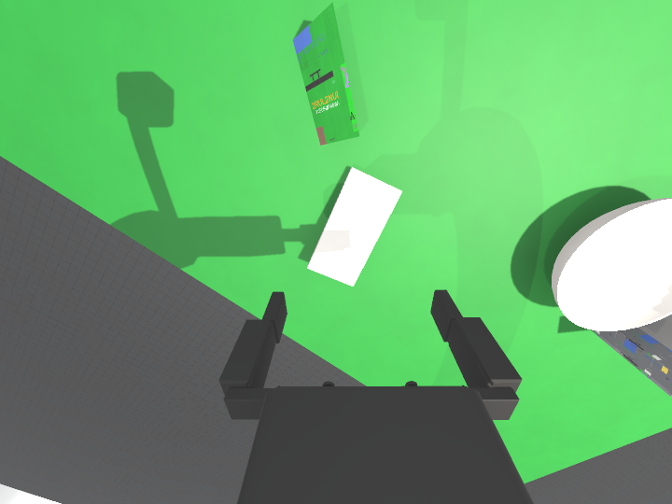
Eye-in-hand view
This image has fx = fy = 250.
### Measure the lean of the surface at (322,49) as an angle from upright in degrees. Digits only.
40

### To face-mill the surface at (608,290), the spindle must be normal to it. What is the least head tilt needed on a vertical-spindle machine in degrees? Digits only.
35

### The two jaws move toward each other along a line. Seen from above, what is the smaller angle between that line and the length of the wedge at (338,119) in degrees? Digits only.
77

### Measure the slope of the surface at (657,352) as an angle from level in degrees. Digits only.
90

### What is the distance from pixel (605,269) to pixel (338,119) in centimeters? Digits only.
35

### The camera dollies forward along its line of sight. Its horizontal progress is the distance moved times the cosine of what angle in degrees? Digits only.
64

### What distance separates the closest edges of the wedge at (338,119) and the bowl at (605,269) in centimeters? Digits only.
23

